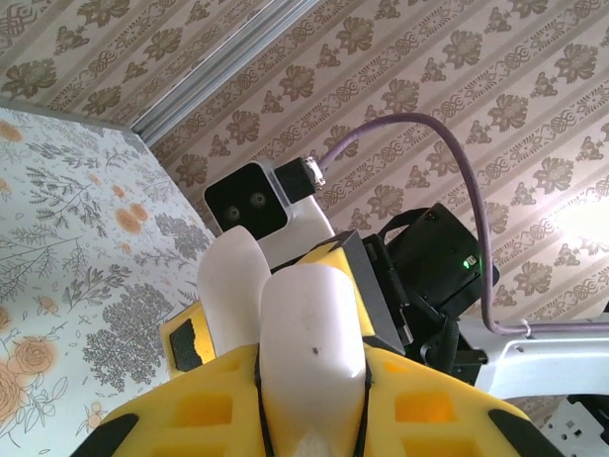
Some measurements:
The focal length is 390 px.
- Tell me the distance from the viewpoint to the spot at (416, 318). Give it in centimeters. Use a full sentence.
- The photo places the spot at (416, 318) at a depth of 28.5 cm.
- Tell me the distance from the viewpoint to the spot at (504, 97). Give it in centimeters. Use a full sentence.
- The photo places the spot at (504, 97) at a depth of 68.8 cm.
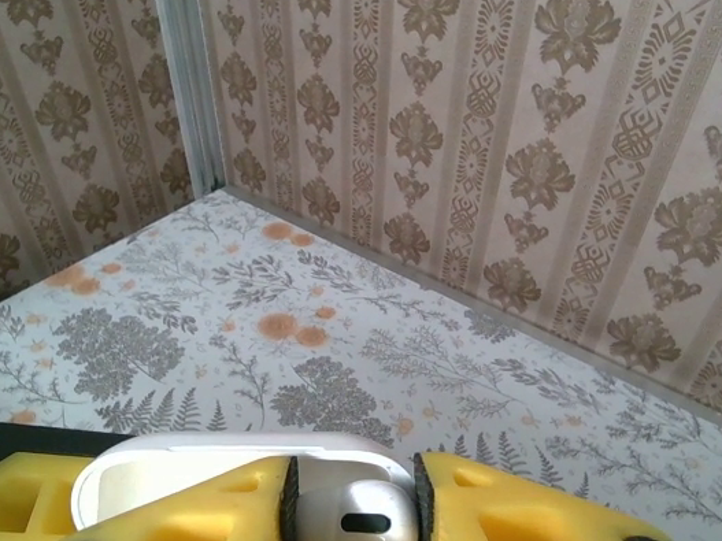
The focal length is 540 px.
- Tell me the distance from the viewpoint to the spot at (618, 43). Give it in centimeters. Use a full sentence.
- The photo places the spot at (618, 43) at a depth of 42.2 cm.
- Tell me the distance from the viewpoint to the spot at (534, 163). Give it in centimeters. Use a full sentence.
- The photo places the spot at (534, 163) at a depth of 51.6 cm.
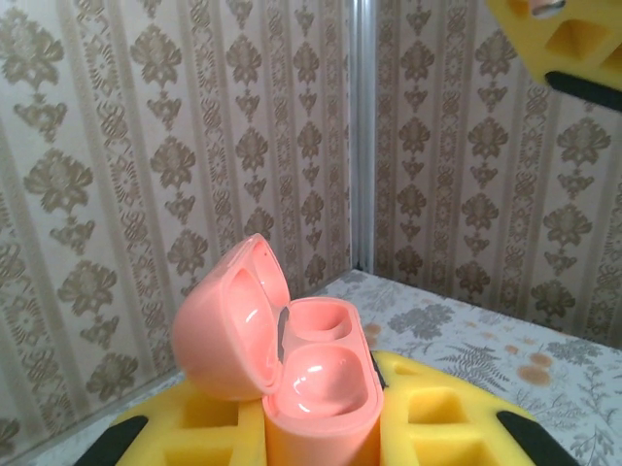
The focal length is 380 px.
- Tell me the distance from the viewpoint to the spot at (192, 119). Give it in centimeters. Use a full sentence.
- The photo places the spot at (192, 119) at a depth of 53.3 cm.
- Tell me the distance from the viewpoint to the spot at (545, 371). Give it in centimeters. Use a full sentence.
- The photo places the spot at (545, 371) at a depth of 52.0 cm.
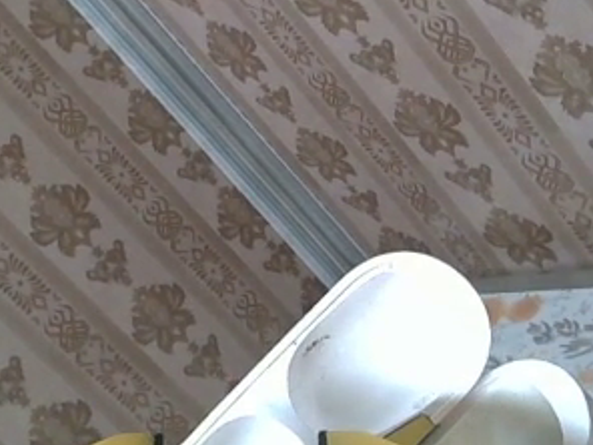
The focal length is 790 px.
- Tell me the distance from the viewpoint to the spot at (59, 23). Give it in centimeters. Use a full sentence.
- The photo places the spot at (59, 23) at a depth of 72.0 cm.
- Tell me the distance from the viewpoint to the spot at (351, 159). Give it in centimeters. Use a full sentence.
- The photo places the spot at (351, 159) at a depth of 75.1 cm.
